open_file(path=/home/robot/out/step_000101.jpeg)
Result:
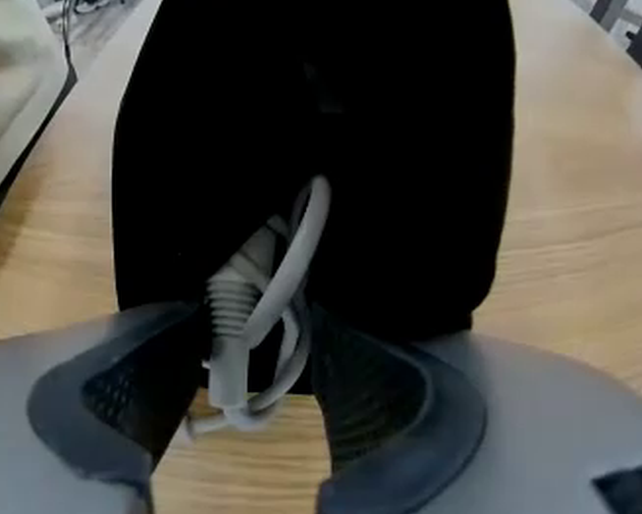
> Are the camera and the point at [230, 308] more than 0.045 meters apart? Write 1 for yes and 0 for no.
1
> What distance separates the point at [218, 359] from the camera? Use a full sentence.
From where the picture was taken, the point at [218, 359] is about 0.108 meters away.
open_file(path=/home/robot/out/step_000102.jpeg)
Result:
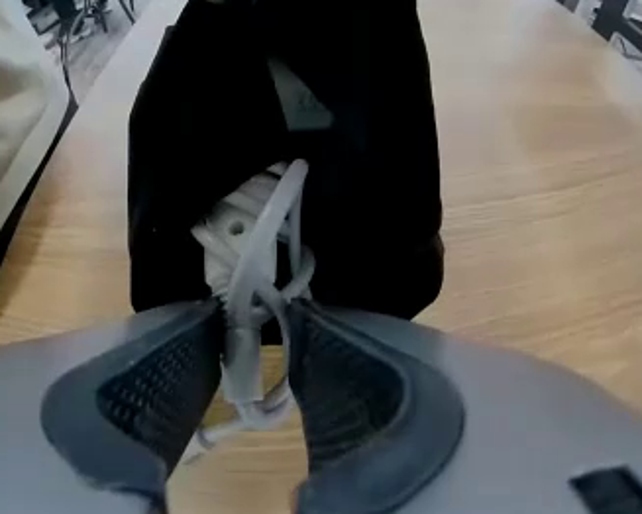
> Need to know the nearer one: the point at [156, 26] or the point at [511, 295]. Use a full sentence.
Weighing the point at [156, 26] against the point at [511, 295] for camera distance, the nearer is the point at [511, 295].
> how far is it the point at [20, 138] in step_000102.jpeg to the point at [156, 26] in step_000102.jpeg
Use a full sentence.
The vector from the point at [20, 138] in step_000102.jpeg to the point at [156, 26] in step_000102.jpeg has a length of 0.252 meters.
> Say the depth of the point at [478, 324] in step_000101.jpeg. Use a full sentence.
Relative to the camera, the point at [478, 324] in step_000101.jpeg sits at a depth of 0.164 meters.
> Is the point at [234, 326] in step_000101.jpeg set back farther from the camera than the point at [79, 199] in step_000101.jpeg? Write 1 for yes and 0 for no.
0
